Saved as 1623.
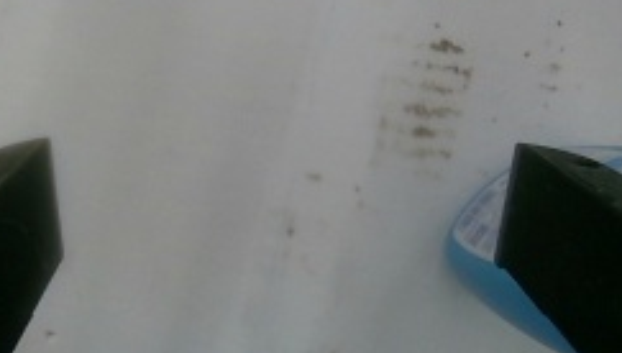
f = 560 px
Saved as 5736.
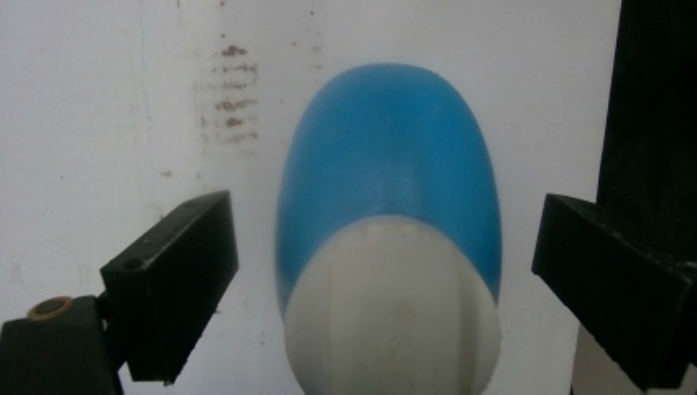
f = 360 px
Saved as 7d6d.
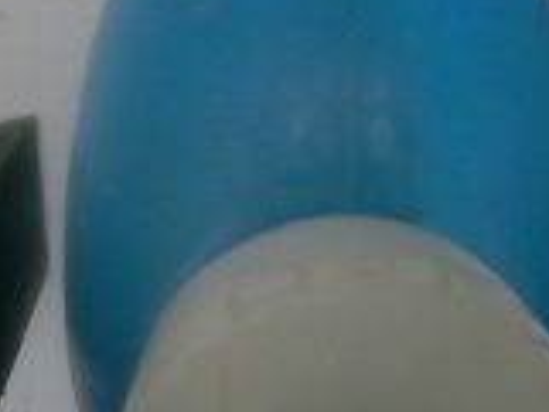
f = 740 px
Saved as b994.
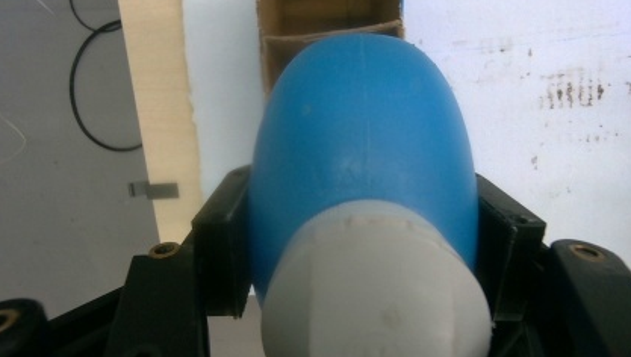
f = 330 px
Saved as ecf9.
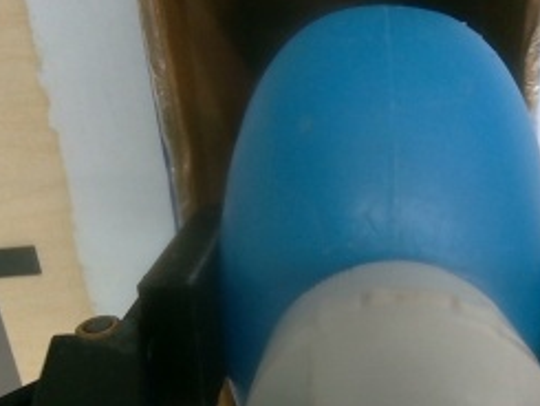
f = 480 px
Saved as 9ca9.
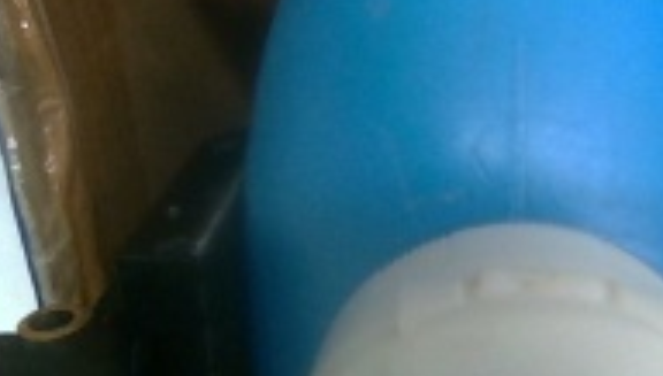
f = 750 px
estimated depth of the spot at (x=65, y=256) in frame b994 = 122.0 cm
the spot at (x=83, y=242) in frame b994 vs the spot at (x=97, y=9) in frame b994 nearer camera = The spot at (x=97, y=9) in frame b994
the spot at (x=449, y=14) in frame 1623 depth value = 29.6 cm
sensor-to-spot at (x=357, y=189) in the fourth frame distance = 7.0 cm
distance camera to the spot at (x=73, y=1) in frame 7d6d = 21.6 cm
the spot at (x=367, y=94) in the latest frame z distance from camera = 7.3 cm
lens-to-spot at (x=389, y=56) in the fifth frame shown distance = 8.0 cm
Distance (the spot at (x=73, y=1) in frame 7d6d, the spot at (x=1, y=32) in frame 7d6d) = 2.5 cm
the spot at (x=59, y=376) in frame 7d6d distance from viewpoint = 25.2 cm
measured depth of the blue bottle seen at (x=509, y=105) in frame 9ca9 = 6.9 cm
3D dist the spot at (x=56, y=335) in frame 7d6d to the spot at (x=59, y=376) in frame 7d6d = 1.5 cm
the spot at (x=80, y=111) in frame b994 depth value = 111.0 cm
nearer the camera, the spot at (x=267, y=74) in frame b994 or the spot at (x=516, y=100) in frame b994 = The spot at (x=267, y=74) in frame b994
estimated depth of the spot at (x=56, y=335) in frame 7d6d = 24.8 cm
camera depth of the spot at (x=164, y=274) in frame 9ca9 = 7.2 cm
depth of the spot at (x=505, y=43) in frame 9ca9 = 7.0 cm
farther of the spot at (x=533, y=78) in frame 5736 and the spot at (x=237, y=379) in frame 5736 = The spot at (x=237, y=379) in frame 5736
